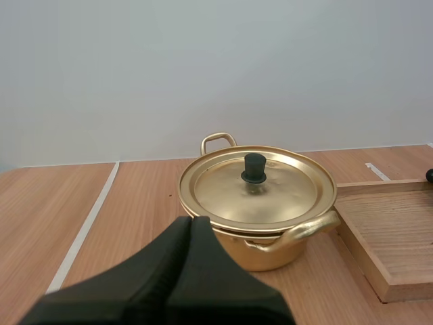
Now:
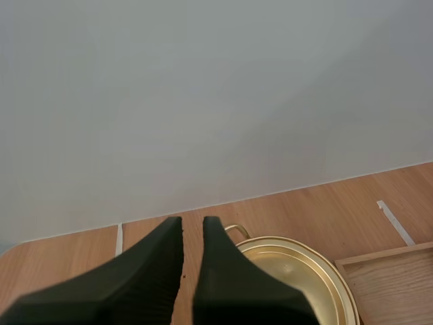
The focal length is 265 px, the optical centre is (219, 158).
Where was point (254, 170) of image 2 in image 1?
[249, 119]
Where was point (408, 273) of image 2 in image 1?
[393, 202]
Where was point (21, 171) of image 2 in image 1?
[48, 74]
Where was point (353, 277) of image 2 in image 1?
[339, 201]
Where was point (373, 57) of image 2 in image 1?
[350, 12]
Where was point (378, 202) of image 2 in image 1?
[366, 164]
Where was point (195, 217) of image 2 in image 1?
[189, 163]
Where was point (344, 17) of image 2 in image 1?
out of view
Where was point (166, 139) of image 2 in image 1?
[176, 63]
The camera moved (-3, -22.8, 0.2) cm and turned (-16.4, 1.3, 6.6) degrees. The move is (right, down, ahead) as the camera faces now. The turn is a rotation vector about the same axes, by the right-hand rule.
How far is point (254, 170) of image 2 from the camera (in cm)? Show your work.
Same point in image 1: (249, 119)
Lens distortion: small
Without the rotation = (249, 119) rotated by (16.4, -1.3, -6.6) degrees = (236, 33)
Parallax in y = 33 - 170 = -137 px
Pixels from centre = 33 - 158 = -125 px
Depth = (focal length * move down - pixels from centre * move ahead) / parallax = (265 * (-22.8) - (-125) * 0.2) / (-137) = (-6042 - (-25)) / (-137) = -6017 / (-137) = 43.9 cm
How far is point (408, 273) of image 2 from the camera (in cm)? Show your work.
Same point in image 1: (393, 202)
Lens distortion: small
Without the rotation = (393, 202) rotated by (16.4, -1.3, -6.6) degrees = (385, 106)
Parallax in y = 106 - 273 = -167 px
Pixels from centre = 106 - 158 = -52 px
Depth = (focal length * move down - pixels from centre * move ahead) / parallax = (265 * (-22.8) - (-52) * 0.2) / (-167) = (-6042 - (-10.4)) / (-167) = -6031.6 / (-167) = 36.1 cm
